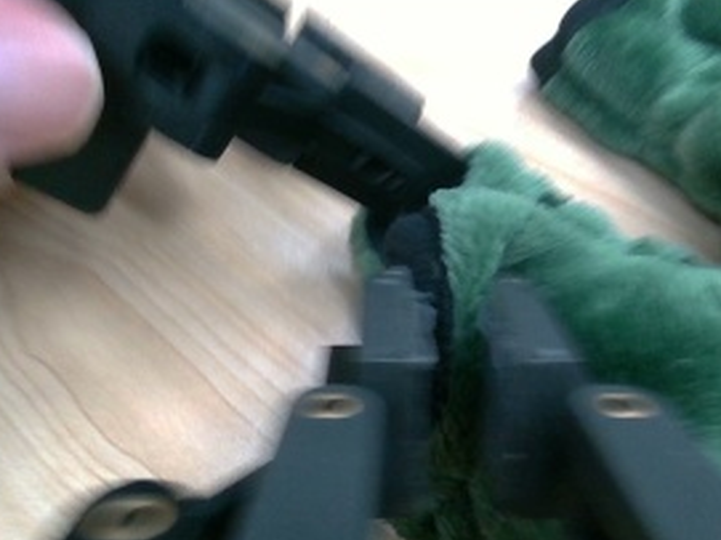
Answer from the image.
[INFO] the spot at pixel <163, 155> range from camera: 6.4in
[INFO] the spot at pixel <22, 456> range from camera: 4.5in
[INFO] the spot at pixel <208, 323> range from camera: 5.2in
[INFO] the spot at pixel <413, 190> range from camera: 4.9in
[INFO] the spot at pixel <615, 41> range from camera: 6.5in
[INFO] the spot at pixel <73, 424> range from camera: 4.6in
